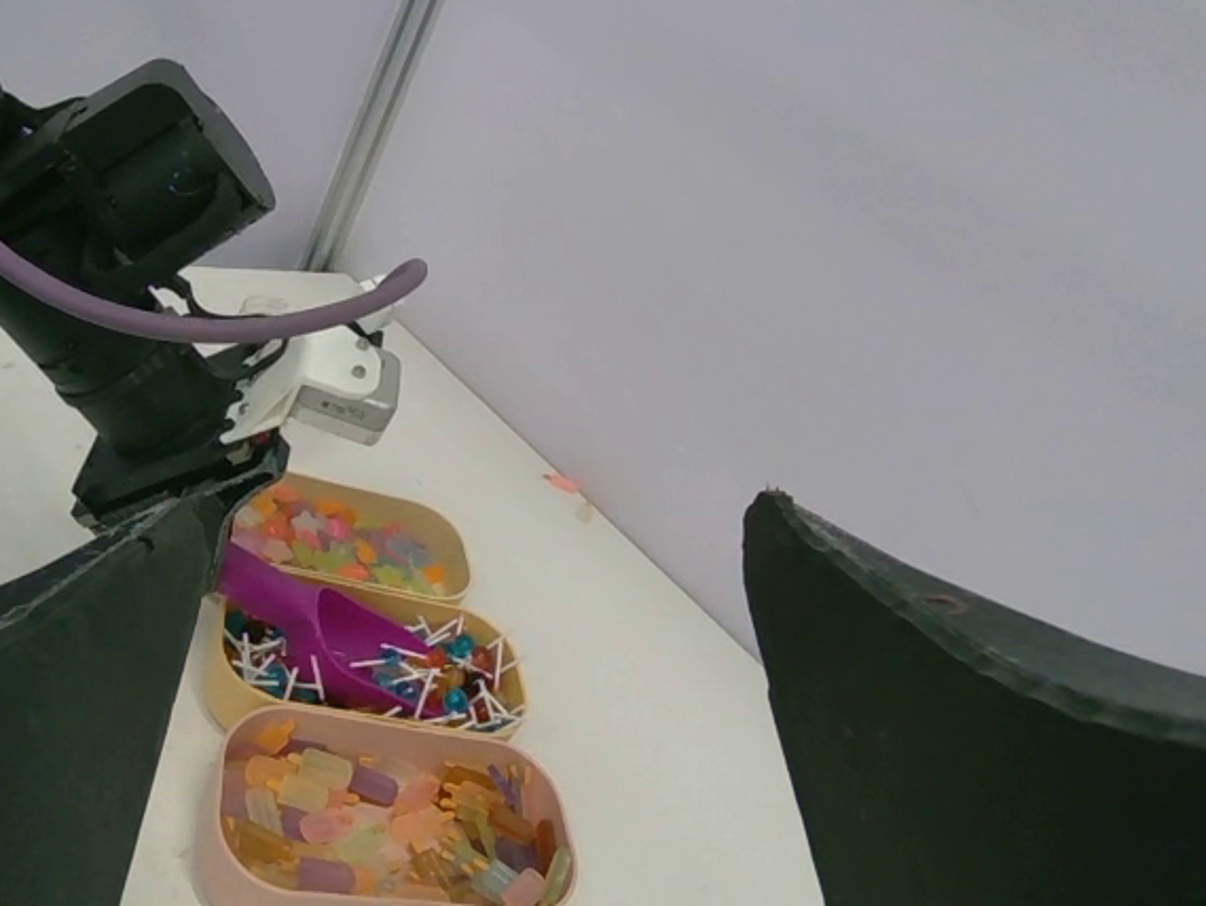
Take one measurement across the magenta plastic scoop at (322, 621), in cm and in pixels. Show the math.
True size: about 4.9 cm
Edges: (298, 667), (338, 593)
Size in the image = sqrt((338 - 298)^2 + (667 - 593)^2) = 84 px
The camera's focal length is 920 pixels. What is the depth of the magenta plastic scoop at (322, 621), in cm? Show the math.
Depth = focal length * true size / size in the image = 920 * 4.9 / 84 = 53.7 cm
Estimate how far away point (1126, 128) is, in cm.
57.8
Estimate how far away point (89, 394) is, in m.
0.379
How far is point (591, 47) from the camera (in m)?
0.849
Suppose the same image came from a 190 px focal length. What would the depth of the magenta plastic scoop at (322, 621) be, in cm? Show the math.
Depth = focal length * true size / size in the image = 190 * 4.9 / 84 = 11.1 cm
